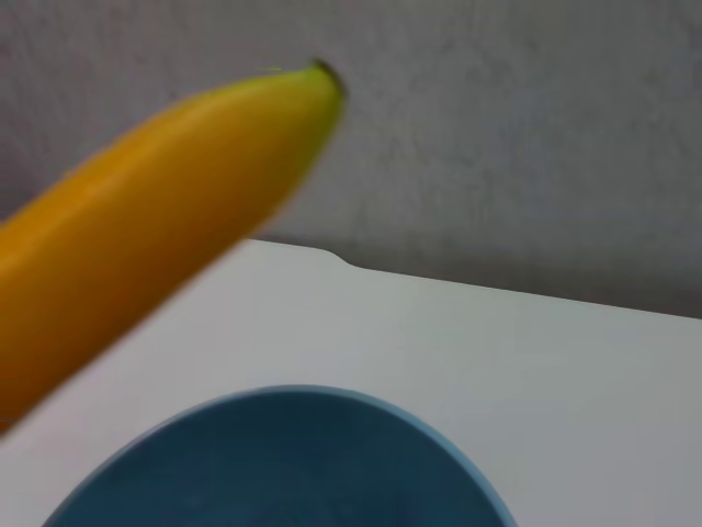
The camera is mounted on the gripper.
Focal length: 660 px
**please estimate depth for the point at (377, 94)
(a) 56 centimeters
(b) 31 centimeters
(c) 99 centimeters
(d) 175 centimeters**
a

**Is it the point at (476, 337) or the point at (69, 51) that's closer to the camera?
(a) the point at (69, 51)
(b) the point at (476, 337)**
b

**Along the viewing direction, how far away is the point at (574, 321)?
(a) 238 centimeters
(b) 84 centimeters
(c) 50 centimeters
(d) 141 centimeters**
c

